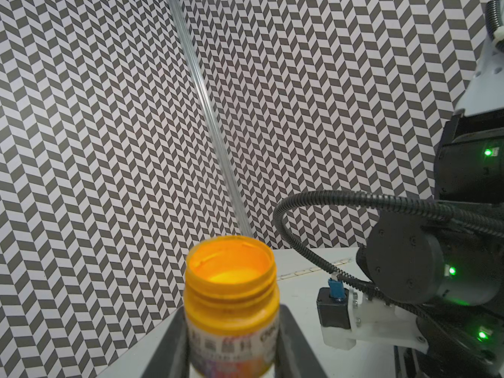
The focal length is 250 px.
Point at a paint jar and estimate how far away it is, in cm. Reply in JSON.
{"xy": [232, 289], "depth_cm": 7.2}
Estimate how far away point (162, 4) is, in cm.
85.3
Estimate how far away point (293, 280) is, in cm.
60.1
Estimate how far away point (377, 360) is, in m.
0.339
